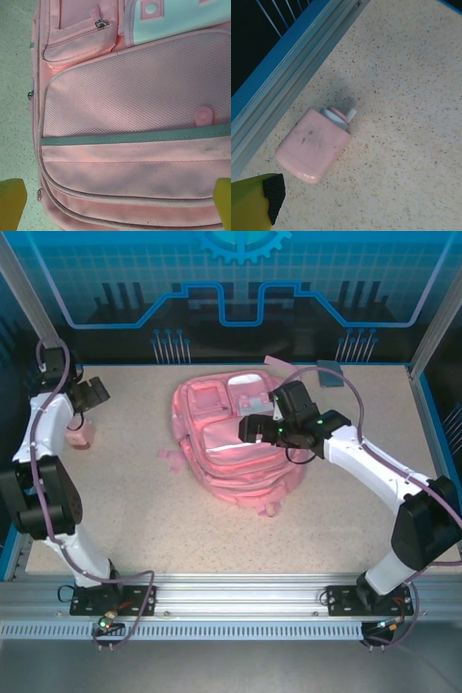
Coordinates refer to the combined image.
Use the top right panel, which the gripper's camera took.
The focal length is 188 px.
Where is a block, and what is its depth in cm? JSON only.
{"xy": [313, 144], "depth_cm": 18.2}
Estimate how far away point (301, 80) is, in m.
0.276
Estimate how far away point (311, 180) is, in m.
0.180
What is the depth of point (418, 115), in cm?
28.2
